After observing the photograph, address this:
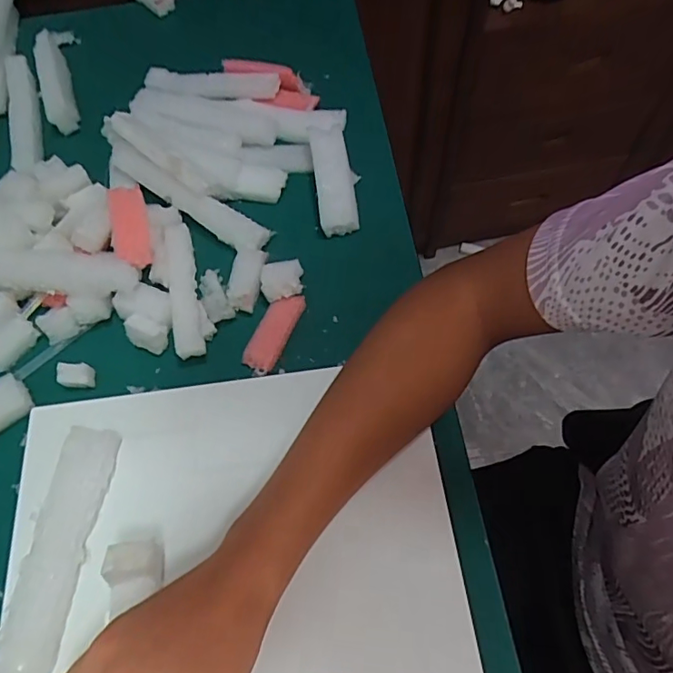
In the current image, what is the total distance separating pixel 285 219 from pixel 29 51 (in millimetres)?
350

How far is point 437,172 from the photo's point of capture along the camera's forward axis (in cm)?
108.1

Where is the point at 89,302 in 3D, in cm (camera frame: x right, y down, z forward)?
(-19.9, -2.7, 42.4)

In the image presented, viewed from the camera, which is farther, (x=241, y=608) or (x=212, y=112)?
(x=212, y=112)

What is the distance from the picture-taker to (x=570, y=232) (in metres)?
0.30

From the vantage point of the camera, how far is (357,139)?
21.21 inches

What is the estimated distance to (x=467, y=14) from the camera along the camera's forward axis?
0.81m

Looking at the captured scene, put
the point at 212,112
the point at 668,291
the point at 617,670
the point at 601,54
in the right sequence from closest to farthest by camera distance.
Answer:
the point at 668,291 < the point at 617,670 < the point at 212,112 < the point at 601,54

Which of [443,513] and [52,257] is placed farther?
[52,257]

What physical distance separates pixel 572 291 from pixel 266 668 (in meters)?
0.28

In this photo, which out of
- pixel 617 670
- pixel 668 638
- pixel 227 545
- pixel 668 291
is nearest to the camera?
pixel 668 291

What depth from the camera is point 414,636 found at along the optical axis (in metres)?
0.33

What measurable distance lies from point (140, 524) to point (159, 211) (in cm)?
26.0

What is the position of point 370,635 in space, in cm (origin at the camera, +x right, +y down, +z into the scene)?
(2.1, 18.8, 33.4)

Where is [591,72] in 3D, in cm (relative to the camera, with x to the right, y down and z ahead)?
(41.0, -42.5, 86.9)

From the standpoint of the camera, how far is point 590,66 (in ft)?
2.84

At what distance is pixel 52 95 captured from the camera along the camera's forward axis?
0.53m

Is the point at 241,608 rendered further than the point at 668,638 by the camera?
No

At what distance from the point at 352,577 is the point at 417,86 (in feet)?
3.15

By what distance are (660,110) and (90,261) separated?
98.4 centimetres

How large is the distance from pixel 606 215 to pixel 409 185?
88.1 centimetres

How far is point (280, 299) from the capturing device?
43.3 cm

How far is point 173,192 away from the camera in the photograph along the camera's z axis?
1.532 feet
